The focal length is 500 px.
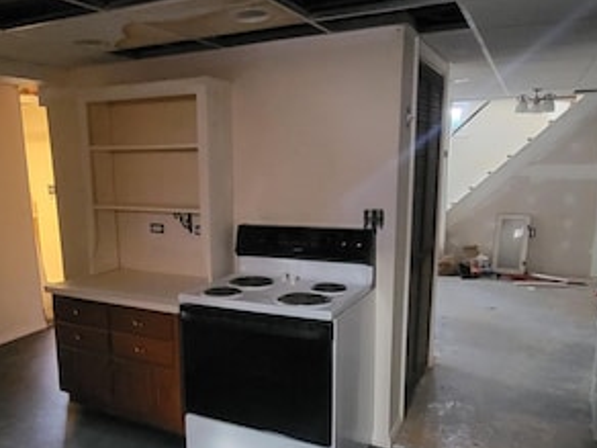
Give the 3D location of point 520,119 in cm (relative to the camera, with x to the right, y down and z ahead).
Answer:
(327, -153, 810)

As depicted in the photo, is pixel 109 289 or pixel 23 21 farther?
pixel 109 289

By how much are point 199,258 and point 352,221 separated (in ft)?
3.38

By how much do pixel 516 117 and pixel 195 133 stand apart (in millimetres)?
6489

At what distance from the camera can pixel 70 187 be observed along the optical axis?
331cm

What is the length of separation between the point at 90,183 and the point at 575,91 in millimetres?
4764

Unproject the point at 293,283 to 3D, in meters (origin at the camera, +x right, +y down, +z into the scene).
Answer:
(-0.05, 0.34, 2.74)

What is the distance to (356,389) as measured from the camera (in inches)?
98.5

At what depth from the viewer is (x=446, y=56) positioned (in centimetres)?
336

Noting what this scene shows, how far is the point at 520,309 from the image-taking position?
18.2 feet

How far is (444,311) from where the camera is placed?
17.9 feet

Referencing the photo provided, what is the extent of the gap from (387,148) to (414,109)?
0.30m

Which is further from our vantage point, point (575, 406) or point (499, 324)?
point (499, 324)

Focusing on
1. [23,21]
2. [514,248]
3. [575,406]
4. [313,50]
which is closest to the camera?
[23,21]

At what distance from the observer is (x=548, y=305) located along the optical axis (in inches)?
225

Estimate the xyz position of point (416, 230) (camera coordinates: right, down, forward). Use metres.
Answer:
(0.69, 0.05, 3.15)

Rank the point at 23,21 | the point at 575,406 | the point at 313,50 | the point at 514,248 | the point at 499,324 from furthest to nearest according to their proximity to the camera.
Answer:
the point at 514,248 → the point at 499,324 → the point at 575,406 → the point at 313,50 → the point at 23,21

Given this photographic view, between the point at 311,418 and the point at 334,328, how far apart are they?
1.44 feet

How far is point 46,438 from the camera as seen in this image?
2.73 meters

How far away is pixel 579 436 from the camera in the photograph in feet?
9.92

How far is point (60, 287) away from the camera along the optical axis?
281 centimetres

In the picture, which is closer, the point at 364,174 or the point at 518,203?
the point at 364,174

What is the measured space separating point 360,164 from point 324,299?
29.4 inches
